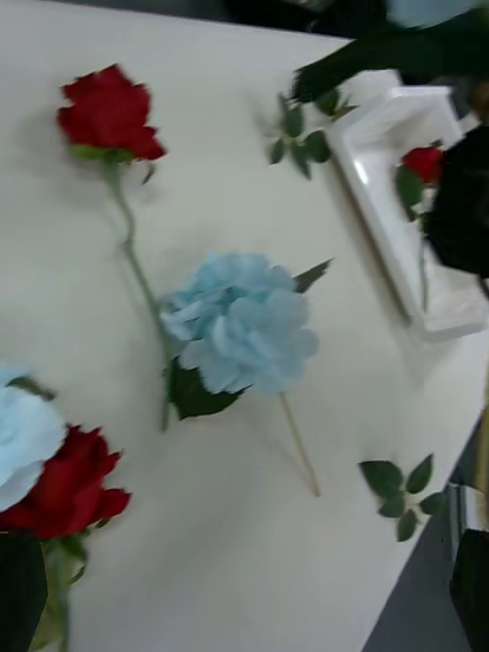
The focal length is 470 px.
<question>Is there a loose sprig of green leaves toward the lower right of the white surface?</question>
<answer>Yes, a loose sprig of green leaves lies there.</answer>
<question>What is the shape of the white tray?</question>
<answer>The white tray has an elongated, rectangular shape.</answer>
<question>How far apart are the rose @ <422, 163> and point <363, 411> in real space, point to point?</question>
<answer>45.5 centimetres.</answer>
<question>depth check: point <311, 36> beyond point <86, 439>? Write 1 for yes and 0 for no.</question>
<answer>1</answer>
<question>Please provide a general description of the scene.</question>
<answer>Several flowers that appear to be artificial, some red and some pale blue, lie on or stand above a white surface. Separate sprigs of green leaves rest nearby, and a white tray at the upper right holds another red flower. Dark parts of the gripper are visible at the edges of the view.</answer>
